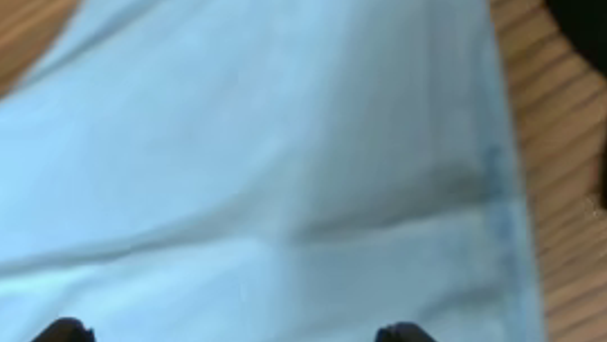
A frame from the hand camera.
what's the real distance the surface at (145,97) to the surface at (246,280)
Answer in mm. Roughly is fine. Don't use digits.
Ninety-one millimetres.
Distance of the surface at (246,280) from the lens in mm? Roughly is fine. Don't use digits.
Three hundred twenty-four millimetres.
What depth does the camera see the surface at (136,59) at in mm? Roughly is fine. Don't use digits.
Three hundred seven millimetres.
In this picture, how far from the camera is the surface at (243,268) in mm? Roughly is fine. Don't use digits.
Three hundred twenty-three millimetres.
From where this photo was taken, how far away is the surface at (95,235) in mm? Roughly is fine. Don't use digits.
Three hundred twenty-six millimetres.
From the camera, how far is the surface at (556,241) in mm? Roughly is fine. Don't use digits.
Three hundred nine millimetres.
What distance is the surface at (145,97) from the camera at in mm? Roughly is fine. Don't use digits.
Three hundred eleven millimetres.
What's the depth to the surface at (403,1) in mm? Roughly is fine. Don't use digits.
Two hundred ninety-four millimetres.
